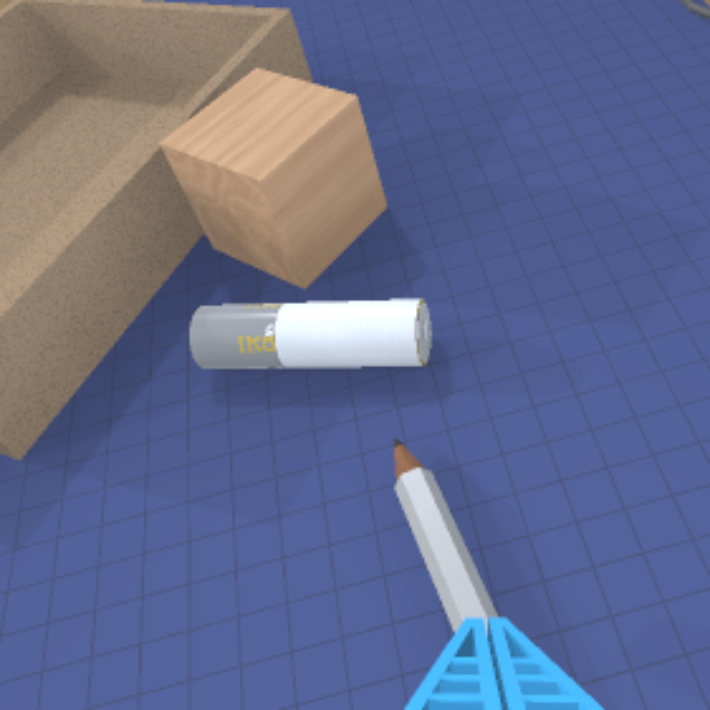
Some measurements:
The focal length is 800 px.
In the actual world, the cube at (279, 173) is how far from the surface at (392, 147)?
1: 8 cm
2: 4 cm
1
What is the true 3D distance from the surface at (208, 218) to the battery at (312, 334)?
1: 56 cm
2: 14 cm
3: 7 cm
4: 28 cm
3
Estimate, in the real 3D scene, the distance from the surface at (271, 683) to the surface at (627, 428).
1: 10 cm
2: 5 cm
1
